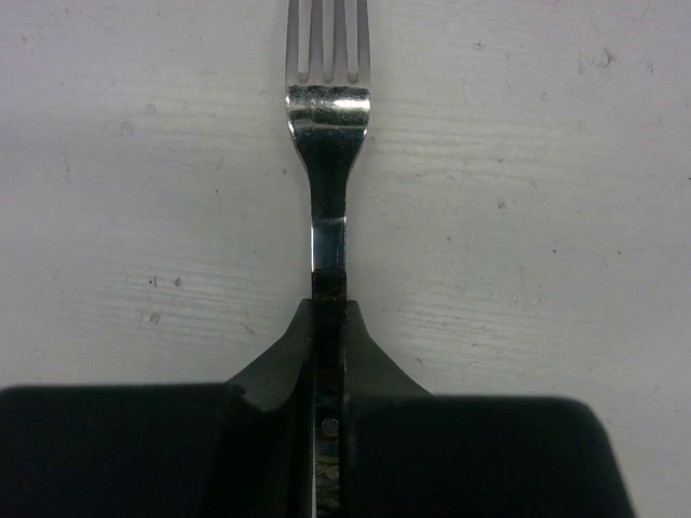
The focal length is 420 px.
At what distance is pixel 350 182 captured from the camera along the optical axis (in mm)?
143

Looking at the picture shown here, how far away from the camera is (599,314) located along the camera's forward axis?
155mm

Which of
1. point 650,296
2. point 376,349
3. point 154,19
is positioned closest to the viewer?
point 376,349

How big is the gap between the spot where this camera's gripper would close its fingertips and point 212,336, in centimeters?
4.3

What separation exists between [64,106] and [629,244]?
0.20 metres

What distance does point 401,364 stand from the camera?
157 millimetres

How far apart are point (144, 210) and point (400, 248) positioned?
0.292 ft

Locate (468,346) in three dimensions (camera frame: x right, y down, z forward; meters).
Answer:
(0.043, 0.031, 0.156)

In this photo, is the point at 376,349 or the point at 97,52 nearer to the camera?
the point at 376,349

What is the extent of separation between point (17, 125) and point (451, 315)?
160 millimetres

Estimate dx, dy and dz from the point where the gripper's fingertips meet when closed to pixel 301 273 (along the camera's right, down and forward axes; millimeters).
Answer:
(-10, -20, 1)

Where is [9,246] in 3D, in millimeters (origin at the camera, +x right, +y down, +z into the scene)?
(-119, -5, 144)

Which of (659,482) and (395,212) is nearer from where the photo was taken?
(395,212)

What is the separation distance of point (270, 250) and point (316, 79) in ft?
0.19

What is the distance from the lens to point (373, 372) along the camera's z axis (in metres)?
0.09

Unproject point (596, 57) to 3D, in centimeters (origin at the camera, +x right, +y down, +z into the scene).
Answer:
(8.0, -6.7, 13.7)

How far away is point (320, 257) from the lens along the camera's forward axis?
0.14 meters

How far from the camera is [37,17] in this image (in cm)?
13.1

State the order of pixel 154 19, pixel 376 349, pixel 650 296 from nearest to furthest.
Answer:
pixel 376 349 < pixel 154 19 < pixel 650 296

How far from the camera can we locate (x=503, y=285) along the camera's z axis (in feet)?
0.50

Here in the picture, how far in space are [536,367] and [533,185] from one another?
0.07 m

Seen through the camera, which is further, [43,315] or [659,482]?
[659,482]

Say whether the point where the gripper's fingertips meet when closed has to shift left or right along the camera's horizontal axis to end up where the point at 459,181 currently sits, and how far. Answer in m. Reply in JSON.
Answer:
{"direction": "right", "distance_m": 0.045}

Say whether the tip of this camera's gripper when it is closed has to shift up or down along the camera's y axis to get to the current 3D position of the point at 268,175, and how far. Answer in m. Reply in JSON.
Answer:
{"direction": "up", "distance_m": 0.054}

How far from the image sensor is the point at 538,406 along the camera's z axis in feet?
0.11

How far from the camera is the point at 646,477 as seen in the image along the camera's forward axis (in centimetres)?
17.0

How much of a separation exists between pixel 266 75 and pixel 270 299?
7.5 cm
